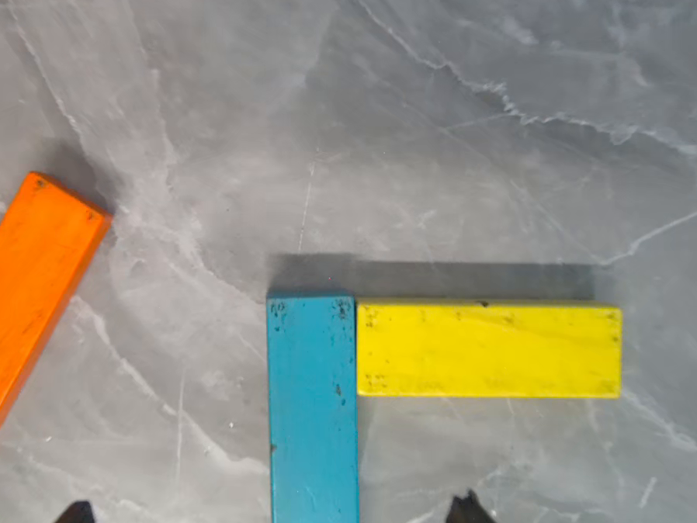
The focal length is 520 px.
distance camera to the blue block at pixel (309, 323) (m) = 0.174
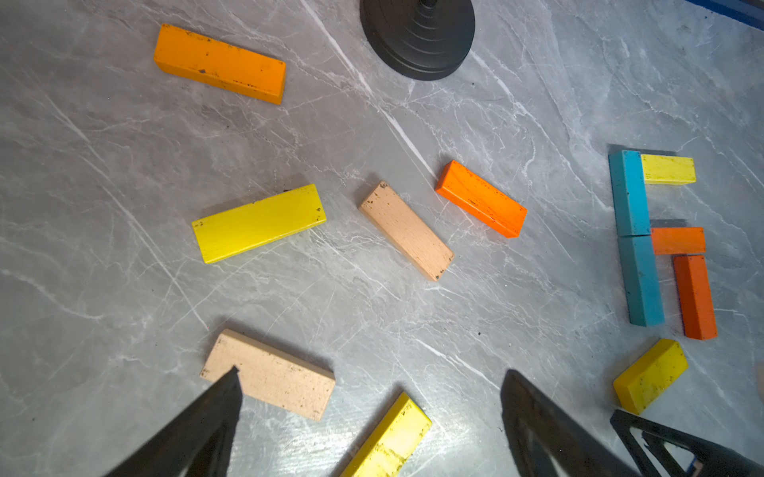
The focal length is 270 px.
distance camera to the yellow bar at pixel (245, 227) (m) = 0.194
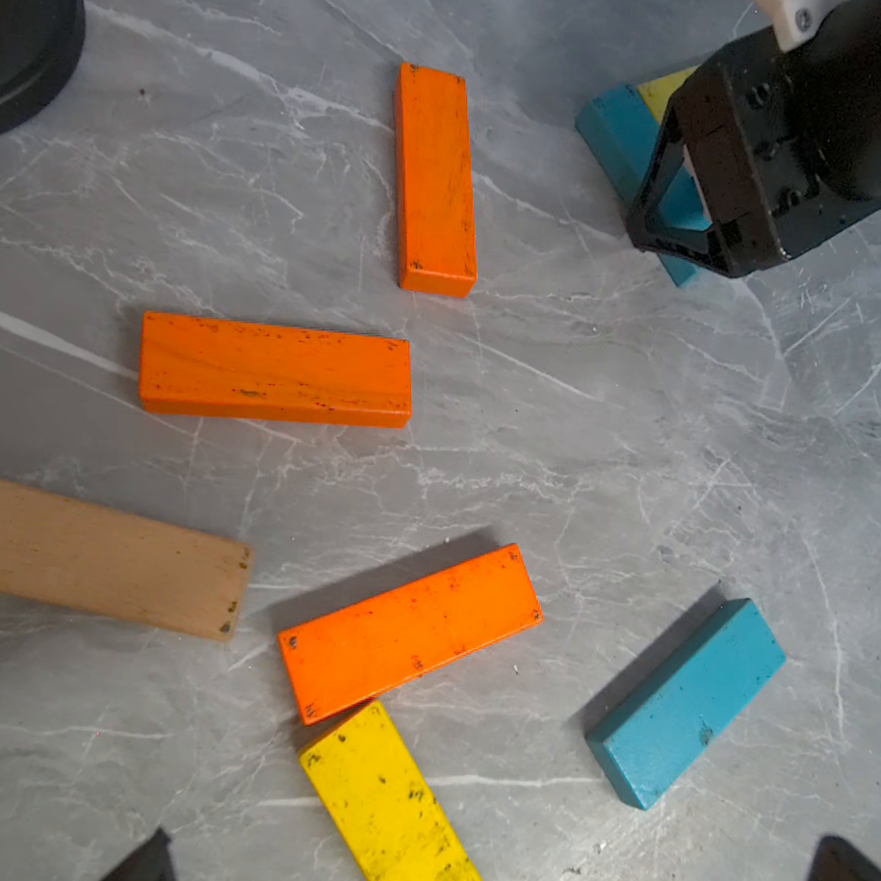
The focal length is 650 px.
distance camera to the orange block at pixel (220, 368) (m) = 0.217
